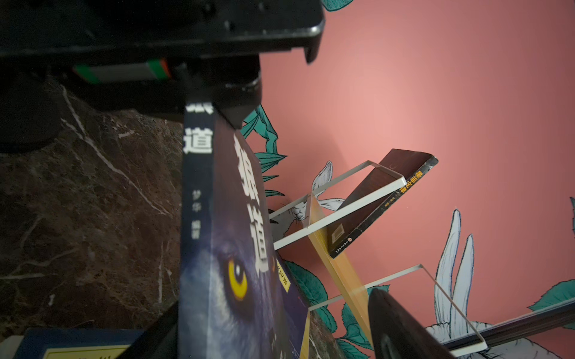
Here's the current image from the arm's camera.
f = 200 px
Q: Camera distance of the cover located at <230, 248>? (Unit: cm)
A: 8.8 cm
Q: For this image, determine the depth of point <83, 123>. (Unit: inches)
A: 11.7 in
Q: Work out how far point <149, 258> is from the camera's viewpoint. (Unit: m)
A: 0.289 m
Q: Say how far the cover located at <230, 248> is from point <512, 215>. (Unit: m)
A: 0.870 m
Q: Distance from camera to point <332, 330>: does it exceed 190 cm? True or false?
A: false
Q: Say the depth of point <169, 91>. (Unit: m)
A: 0.077 m
